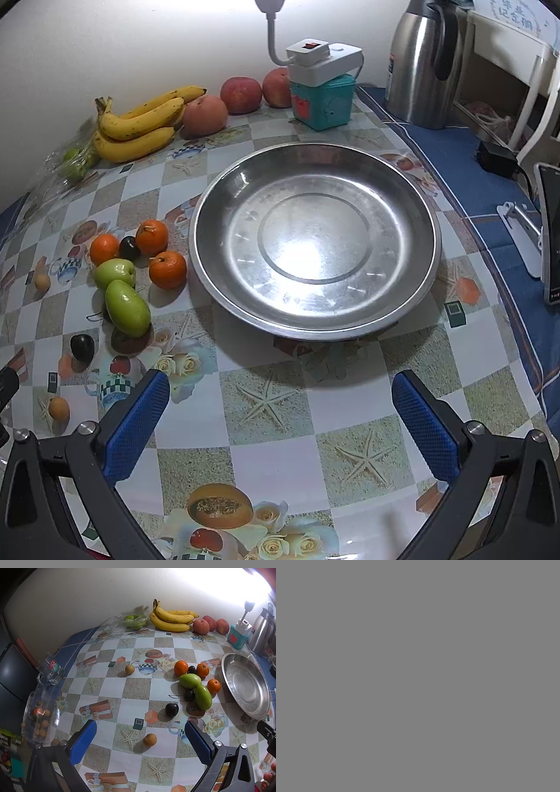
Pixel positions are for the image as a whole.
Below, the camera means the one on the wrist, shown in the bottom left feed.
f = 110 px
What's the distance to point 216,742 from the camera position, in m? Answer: It's roughly 0.062 m from the lens.
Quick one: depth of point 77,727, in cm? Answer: That's 23.5 cm.
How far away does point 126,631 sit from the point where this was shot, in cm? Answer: About 42.5 cm.
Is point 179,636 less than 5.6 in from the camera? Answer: no
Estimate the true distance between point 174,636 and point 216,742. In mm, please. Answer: I'd say 384 mm.
